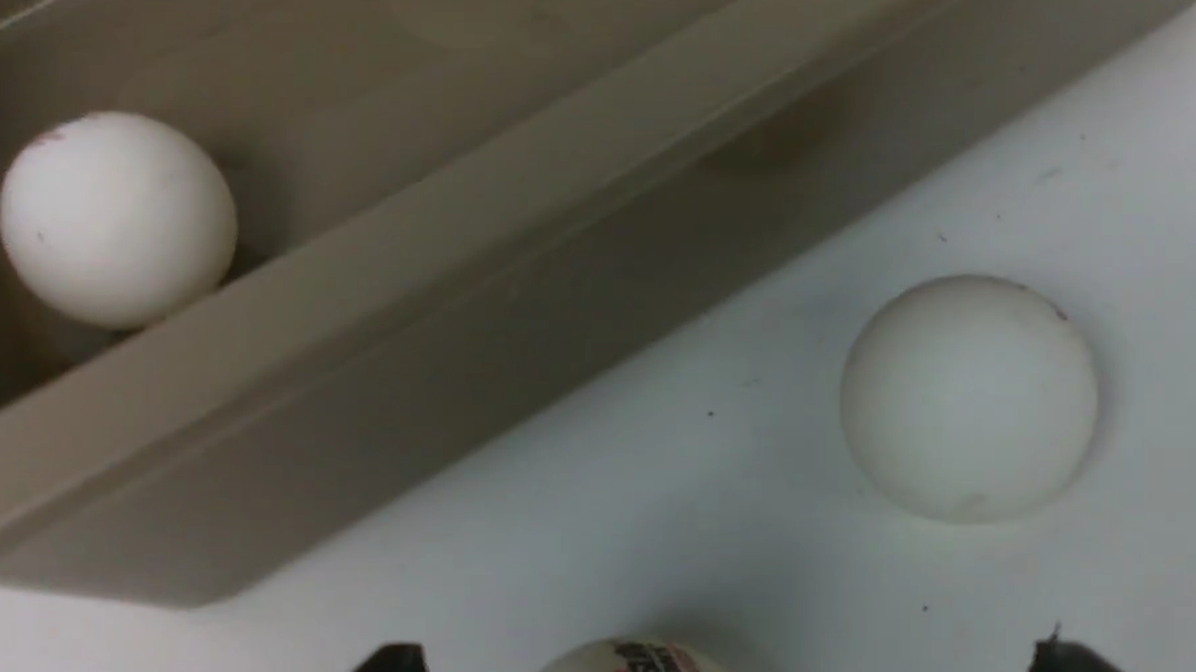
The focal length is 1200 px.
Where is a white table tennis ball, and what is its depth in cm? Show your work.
Location: (972, 384)
Endpoints: (841, 399), (1096, 399)
Apparent size = 1096 − 841 = 255 px
Real size ≈ 3.9 cm
Distance = focal length × real size ÷ apparent size = 1200 × 3.9 ÷ 255 = 18.4 cm
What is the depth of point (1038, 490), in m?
0.18
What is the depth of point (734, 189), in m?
0.18
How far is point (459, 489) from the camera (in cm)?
21.8
